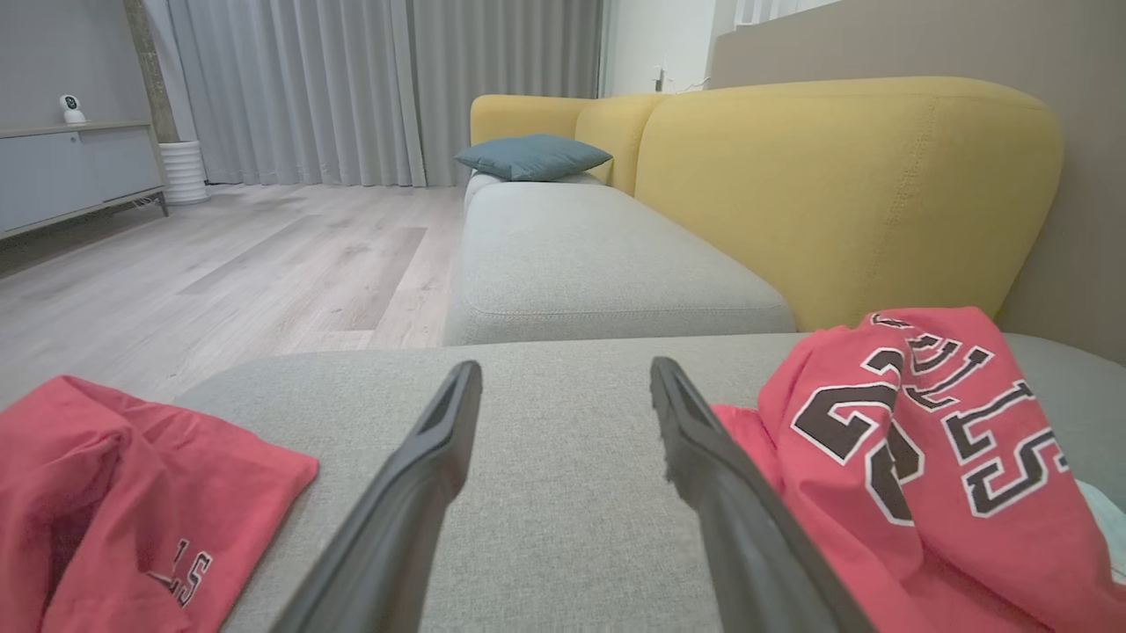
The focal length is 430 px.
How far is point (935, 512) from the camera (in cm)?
22.1
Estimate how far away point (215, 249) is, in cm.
186.0
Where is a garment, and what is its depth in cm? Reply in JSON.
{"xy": [947, 486], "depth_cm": 22.6}
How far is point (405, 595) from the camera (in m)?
0.06
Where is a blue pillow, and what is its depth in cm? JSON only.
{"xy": [541, 156], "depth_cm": 163.9}
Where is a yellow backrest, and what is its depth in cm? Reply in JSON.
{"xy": [866, 185], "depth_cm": 61.2}
